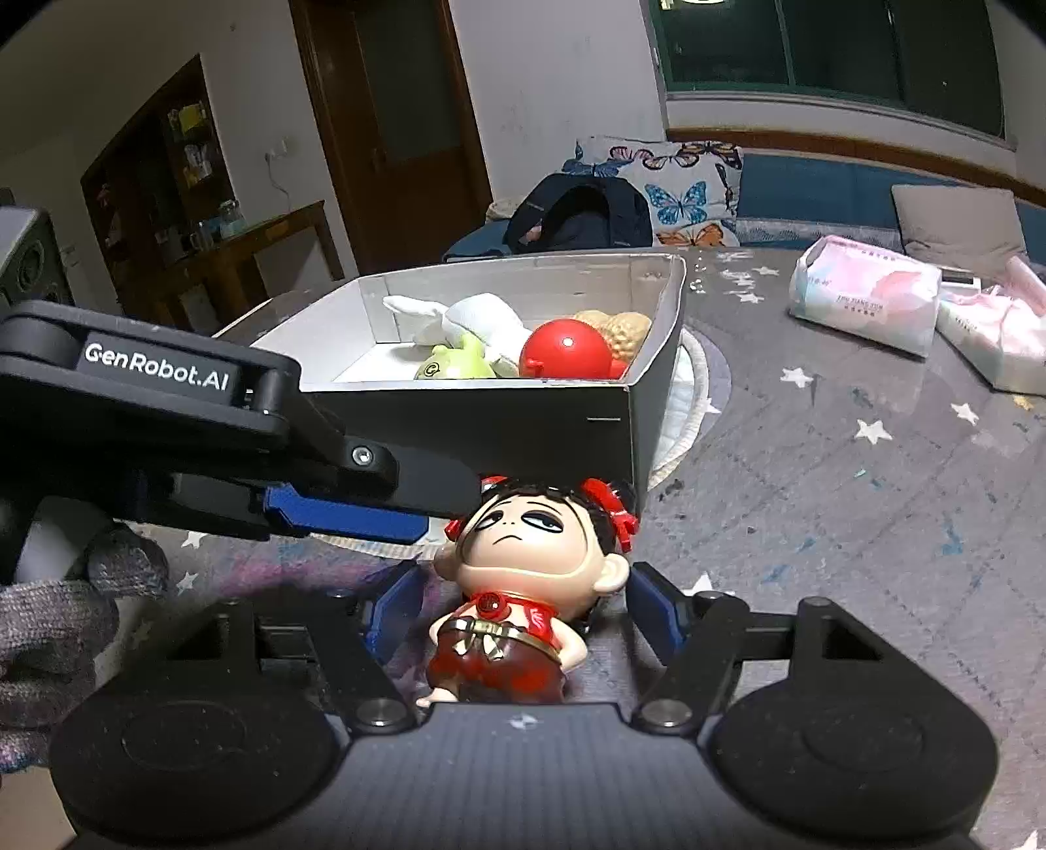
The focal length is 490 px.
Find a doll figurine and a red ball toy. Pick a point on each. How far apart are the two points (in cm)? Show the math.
Doll figurine: pixel (535, 556), depth ≈ 12.5 cm
Red ball toy: pixel (564, 346), depth ≈ 22.7 cm
Offset in the image plane ≈ 7.9 cm
Depth offset = 22.7 − 12.5 = 10.2 cm
Distance = √(offset in the image plane² + depth offset²) = √(7.9² + 10.2²) = 12.9 cm
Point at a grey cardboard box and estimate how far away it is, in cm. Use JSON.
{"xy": [557, 432], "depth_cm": 18.4}
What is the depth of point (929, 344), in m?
0.250
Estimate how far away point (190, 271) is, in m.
1.783
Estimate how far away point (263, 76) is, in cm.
172.9
